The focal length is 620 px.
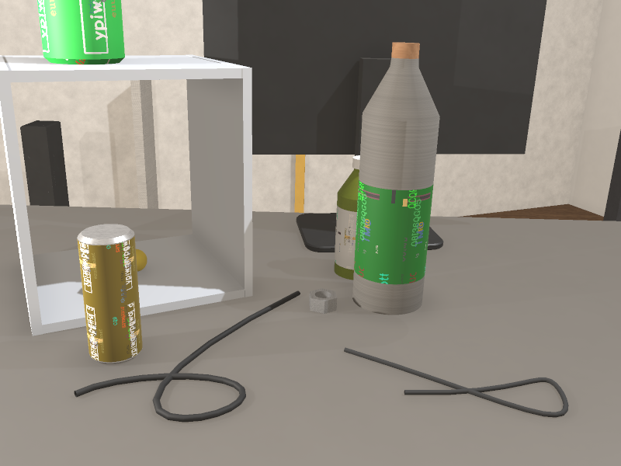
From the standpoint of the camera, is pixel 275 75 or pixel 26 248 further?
pixel 275 75

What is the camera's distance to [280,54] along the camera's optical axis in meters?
0.905

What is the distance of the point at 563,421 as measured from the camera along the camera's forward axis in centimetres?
55.2

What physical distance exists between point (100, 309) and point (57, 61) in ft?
0.925

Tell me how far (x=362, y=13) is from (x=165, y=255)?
45.2cm

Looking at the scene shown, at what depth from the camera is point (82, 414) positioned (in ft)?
1.781

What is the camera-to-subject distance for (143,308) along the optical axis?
72.0cm

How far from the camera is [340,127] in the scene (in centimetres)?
95.3

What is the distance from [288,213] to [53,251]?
0.402 m

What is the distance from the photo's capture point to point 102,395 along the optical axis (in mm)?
570

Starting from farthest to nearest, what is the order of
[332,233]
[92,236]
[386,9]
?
[332,233], [386,9], [92,236]

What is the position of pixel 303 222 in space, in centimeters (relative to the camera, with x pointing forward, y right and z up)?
(103.5, -1.2, 1.8)

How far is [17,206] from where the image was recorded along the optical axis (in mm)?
624

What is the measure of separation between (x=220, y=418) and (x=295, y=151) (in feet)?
1.664

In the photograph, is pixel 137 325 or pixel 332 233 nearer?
pixel 137 325

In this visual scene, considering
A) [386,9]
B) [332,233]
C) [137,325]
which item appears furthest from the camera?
[332,233]

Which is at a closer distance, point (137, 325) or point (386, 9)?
point (137, 325)

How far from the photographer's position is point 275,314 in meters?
0.734

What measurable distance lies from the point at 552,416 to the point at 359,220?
29.9cm

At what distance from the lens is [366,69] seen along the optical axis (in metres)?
0.903

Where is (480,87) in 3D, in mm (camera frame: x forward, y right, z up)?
(963, 266, 227)

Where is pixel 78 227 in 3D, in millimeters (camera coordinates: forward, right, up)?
(1013, -382, 10)

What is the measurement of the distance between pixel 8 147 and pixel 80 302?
0.208 metres
